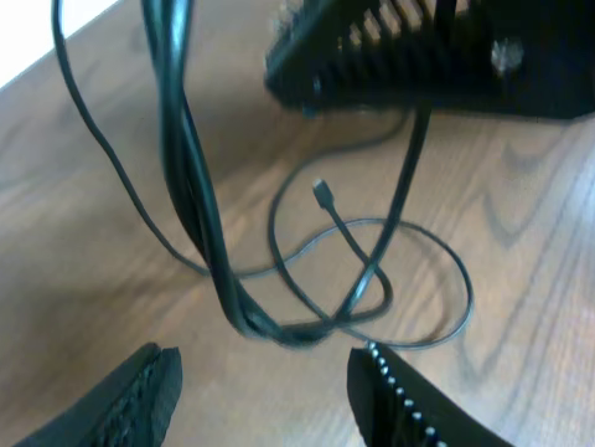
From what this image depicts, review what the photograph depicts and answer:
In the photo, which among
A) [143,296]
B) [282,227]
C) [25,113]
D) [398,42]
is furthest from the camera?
[25,113]

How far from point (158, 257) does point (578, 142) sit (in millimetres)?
469

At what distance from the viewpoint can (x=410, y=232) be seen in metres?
0.395

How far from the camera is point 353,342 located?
33.8cm

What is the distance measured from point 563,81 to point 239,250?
1.007 feet

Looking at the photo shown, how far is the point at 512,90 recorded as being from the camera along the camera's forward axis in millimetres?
95

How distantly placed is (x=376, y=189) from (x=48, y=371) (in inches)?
13.18

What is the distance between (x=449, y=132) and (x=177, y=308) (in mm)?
345

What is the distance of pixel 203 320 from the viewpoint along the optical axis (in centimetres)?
33.4

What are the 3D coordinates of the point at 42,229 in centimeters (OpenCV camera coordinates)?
(-24.1, 0.5, 36.1)

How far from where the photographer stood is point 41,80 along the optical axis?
45.3 cm

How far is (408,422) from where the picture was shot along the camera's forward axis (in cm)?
6.4

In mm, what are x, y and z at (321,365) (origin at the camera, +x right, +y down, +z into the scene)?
(19, 115, 327)

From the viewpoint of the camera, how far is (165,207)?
15.10 inches

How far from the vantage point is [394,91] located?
10.9 cm

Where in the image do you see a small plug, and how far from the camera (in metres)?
[322, 190], 0.410 metres

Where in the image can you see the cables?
(200, 211)

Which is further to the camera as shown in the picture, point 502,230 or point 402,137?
point 402,137

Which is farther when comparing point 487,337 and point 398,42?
point 487,337
